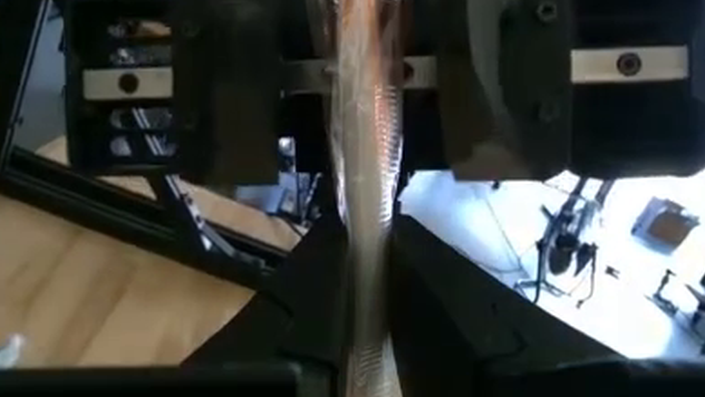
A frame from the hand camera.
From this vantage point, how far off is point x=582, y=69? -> 16.1 centimetres
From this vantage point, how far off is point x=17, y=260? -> 49.2 centimetres
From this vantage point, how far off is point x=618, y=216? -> 436.3 centimetres
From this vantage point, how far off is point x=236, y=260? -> 59.9 centimetres
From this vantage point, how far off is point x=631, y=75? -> 16.1 centimetres
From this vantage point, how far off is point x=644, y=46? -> 16.6 centimetres
